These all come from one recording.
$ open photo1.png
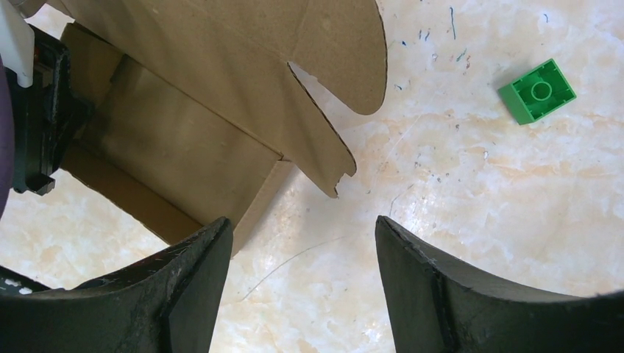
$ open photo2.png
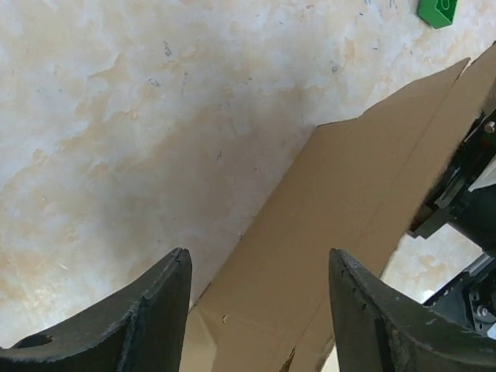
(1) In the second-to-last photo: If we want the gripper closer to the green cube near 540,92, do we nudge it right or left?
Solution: right
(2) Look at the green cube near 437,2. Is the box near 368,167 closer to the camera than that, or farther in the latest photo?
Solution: closer
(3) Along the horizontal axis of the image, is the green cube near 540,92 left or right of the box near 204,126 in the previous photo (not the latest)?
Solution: right
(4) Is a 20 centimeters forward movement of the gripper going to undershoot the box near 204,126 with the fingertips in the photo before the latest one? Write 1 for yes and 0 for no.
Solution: 0
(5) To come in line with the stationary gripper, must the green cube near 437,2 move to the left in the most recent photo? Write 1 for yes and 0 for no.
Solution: 1
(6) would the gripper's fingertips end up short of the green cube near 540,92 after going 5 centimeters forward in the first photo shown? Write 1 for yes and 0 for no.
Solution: 1
